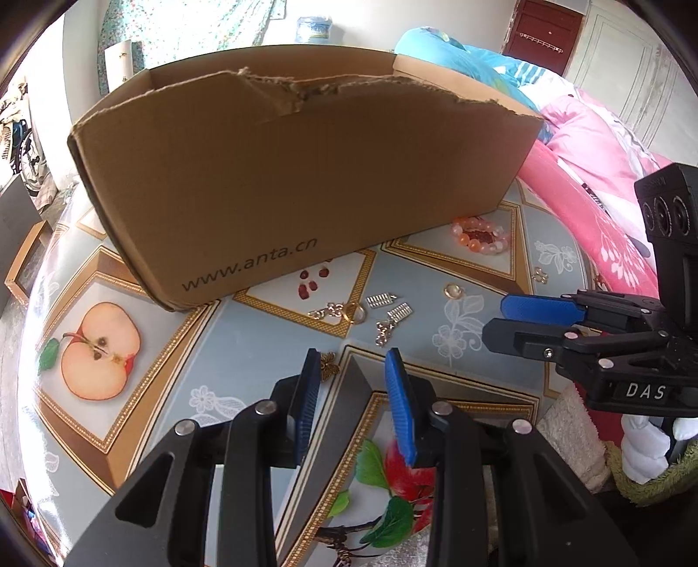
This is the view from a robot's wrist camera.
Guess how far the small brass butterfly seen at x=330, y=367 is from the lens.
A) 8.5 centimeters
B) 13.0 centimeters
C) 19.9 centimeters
B) 13.0 centimeters
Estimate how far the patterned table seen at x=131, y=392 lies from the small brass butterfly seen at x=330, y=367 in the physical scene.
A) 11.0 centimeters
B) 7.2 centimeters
A) 11.0 centimeters
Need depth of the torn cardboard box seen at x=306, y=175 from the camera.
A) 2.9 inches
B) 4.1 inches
B) 4.1 inches
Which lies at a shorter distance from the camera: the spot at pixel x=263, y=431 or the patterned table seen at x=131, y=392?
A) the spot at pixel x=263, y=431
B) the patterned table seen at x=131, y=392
A) the spot at pixel x=263, y=431
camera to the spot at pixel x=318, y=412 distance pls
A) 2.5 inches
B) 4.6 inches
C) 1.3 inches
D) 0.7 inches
B) 4.6 inches
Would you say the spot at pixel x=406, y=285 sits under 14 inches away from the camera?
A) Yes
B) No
A) Yes
